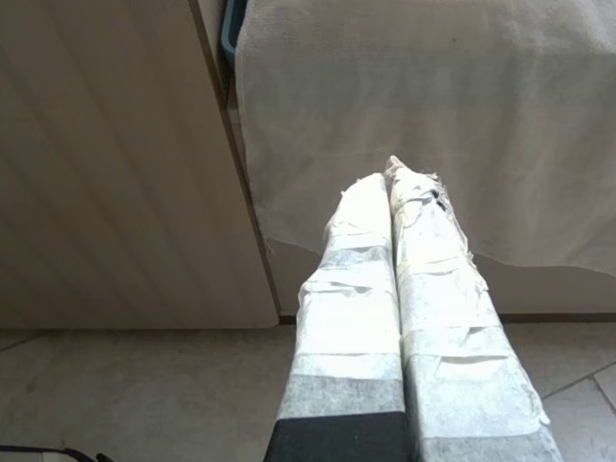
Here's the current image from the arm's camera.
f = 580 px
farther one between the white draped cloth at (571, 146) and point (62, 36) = The white draped cloth at (571, 146).
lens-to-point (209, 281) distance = 581 mm.
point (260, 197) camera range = 461 mm.
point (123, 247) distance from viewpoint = 529 mm.
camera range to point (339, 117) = 382 mm.
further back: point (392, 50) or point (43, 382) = Point (43, 382).
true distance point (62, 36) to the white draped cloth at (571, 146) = 331 mm.
